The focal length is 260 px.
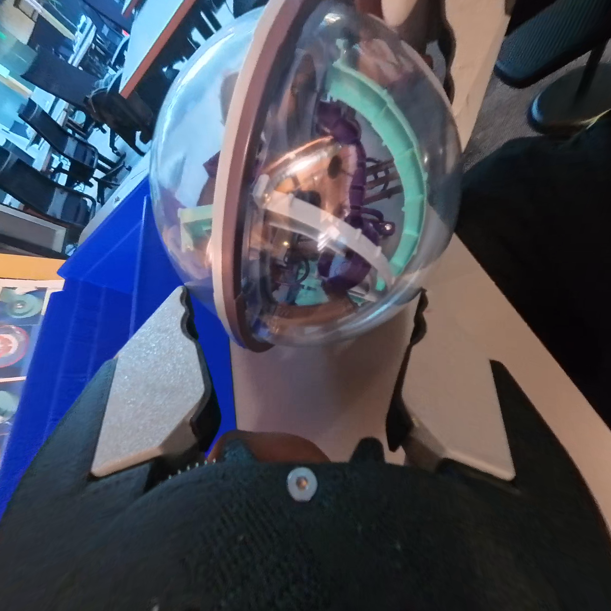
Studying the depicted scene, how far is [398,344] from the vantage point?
0.583ft

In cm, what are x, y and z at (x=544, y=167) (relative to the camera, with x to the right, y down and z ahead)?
(27.0, -15.6, 29.0)

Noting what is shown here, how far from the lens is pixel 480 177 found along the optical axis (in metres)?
0.327

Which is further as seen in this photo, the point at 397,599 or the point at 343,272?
the point at 343,272

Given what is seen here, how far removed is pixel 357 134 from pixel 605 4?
1.147ft

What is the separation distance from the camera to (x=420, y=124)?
0.091 meters

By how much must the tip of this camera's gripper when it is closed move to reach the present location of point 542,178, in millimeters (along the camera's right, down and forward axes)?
(266, -127, 135)

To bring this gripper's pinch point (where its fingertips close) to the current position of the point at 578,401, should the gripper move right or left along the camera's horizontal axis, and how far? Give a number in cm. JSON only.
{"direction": "right", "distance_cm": 13.3}

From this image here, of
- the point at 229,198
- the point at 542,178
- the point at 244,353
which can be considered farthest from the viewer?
the point at 542,178

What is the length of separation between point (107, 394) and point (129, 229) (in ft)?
0.997

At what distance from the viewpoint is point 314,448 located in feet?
0.426

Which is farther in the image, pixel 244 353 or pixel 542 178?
pixel 542 178

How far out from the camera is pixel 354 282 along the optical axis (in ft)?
0.322

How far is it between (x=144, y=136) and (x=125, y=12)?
90.7 centimetres

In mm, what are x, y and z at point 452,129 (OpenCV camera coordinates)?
(56, -68, 98)

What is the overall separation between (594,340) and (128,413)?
1.285ft

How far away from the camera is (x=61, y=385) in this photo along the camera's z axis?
0.954 feet

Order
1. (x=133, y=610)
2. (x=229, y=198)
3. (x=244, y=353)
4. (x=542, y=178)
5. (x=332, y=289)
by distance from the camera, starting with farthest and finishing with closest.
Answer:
(x=542, y=178)
(x=244, y=353)
(x=332, y=289)
(x=229, y=198)
(x=133, y=610)

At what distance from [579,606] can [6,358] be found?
479 mm

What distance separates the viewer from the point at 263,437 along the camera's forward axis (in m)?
0.102

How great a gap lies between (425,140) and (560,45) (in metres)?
0.305

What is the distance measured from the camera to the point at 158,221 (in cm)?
10.8

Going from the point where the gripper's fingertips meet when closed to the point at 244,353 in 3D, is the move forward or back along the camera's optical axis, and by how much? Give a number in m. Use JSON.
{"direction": "forward", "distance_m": 0.103}

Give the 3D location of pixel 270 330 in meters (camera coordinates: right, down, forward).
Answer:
(-0.015, 0.010, 0.106)

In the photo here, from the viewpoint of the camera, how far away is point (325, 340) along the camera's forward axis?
11.2 cm

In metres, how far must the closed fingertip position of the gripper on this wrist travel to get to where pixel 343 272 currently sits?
0.059

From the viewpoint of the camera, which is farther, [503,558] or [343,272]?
[343,272]
